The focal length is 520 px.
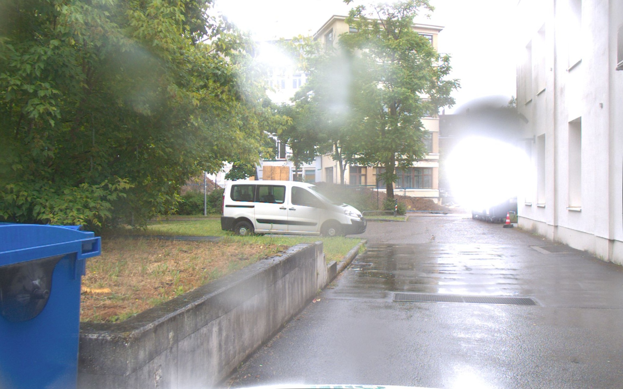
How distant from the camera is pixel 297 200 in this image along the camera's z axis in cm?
1704

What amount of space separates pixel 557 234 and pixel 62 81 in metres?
14.3

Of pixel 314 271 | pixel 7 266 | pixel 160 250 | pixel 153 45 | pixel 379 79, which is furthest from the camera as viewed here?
pixel 379 79

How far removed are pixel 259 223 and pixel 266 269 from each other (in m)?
12.0

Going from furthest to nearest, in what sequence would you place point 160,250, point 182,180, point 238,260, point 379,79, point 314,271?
point 379,79 → point 182,180 → point 314,271 → point 160,250 → point 238,260

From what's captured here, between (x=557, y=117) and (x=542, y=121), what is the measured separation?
6.99ft

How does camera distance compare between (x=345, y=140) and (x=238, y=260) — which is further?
(x=345, y=140)

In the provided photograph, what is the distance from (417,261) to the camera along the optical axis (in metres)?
12.2

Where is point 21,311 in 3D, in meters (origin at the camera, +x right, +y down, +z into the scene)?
(-1.25, 0.49, 2.22)

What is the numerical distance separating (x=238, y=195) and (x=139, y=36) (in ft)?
39.1

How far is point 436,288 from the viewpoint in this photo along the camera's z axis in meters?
8.82

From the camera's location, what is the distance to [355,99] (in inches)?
1474

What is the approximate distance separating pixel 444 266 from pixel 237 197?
8376 millimetres

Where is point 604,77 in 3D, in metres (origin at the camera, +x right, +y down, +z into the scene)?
(6.35, -2.39, 11.57)

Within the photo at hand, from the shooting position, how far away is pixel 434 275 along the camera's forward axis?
1028 centimetres

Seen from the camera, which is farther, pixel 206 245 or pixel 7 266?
pixel 206 245

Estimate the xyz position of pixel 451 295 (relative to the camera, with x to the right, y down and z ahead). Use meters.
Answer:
(2.10, 1.54, 8.13)

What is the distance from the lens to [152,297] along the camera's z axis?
387 centimetres

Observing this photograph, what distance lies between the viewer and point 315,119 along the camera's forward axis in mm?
35029

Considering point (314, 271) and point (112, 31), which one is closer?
point (112, 31)

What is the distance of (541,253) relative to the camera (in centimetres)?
1277

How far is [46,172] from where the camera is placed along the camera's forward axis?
7.66 m

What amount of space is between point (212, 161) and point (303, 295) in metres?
3.68
